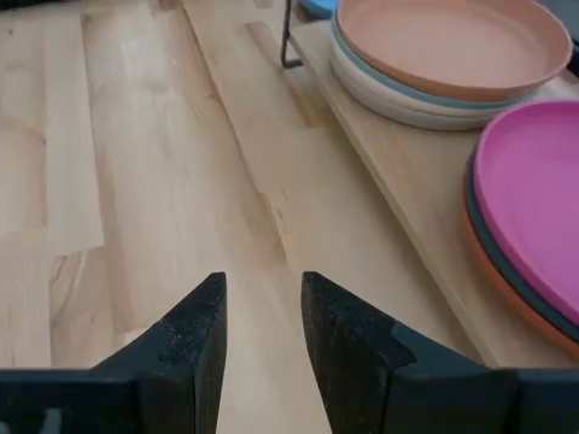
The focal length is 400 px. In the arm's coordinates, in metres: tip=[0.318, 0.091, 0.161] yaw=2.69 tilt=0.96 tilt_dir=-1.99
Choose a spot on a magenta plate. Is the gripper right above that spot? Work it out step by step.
Magenta plate: at (549, 148)
Where the gripper would land: (260, 402)
Gap right in the picture ≈ 0.212 m
Gap up in the picture ≈ 0.155 m
Picture right, in the arm's axes = (cos(yaw), sin(yaw)) = (cos(2.69), sin(2.69)) = (-0.900, 0.436)
Picture up, in the arm's axes = (-sin(yaw), cos(yaw)) = (-0.436, -0.900)
Move = gap right · picture right + gap up · picture up = 0.212 · (-0.900, 0.436) + 0.155 · (-0.436, -0.900) = (-0.258, -0.047) m
New position = tip + move = (0.318, 0.091) + (-0.258, -0.047) = (0.060, 0.044) m
Length of the move = √((-0.258)² + (-0.047)²) = 0.262 m
Lined up (within 0.02 m)? 0.262 ≥ 0.02, so no
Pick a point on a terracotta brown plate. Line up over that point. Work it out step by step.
Terracotta brown plate: at (473, 50)
Where the gripper would land: (260, 402)
Gap right in the picture ≈ 0.187 m
Gap up in the picture ≈ 0.258 m
Picture right, in the arm's axes = (cos(yaw), sin(yaw)) = (cos(2.69), sin(2.69)) = (-0.900, 0.436)
Picture up, in the arm's axes = (-sin(yaw), cos(yaw)) = (-0.436, -0.900)
Move = gap right · picture right + gap up · picture up = 0.187 · (-0.900, 0.436) + 0.258 · (-0.436, -0.900) = (-0.281, -0.151) m
New position = tip + move = (0.318, 0.091) + (-0.281, -0.151) = (0.037, -0.060) m
Length of the move = √((-0.281)² + (-0.151)²) = 0.319 m
Lined up before moving (within 0.02 m)? 0.319 ≥ 0.02, so no
